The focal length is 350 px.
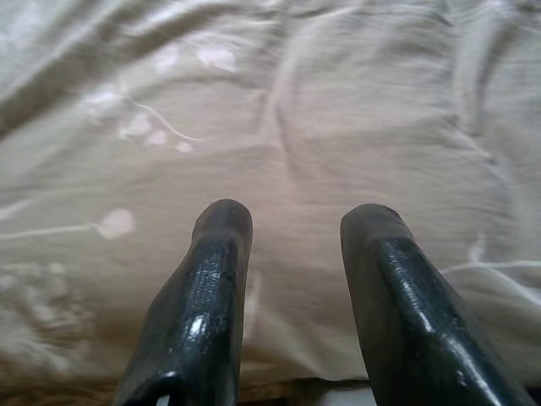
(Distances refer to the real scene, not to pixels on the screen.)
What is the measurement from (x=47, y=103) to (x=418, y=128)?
0.900 feet

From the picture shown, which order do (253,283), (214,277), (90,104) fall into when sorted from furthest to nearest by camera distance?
(90,104), (253,283), (214,277)

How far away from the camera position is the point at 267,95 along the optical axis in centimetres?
25.6

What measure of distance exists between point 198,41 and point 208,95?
0.188 feet

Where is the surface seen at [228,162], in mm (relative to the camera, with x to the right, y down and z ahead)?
(-30, -28, 233)

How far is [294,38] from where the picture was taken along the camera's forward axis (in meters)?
0.276

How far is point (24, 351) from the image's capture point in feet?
0.683

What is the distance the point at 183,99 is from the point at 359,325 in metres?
0.220

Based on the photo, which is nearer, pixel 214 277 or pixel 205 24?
pixel 214 277

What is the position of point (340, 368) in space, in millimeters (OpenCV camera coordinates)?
(41, 100, 205)

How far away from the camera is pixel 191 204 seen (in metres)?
0.221

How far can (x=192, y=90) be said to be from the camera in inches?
10.15

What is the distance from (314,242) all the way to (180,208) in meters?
0.089

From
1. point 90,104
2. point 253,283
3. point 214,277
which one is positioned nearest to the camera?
point 214,277

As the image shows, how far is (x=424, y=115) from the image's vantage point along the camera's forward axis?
24.2 cm

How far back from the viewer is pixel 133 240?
0.213m

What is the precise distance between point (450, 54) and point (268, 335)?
0.818 ft

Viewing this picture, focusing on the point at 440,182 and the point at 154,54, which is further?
the point at 154,54

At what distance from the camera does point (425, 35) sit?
10.67 inches

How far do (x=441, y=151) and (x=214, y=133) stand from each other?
0.520 feet

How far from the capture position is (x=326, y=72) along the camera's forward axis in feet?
0.856

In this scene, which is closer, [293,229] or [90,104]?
[293,229]

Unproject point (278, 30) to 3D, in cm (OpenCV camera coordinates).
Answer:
(0.4, -14.3, 27.9)
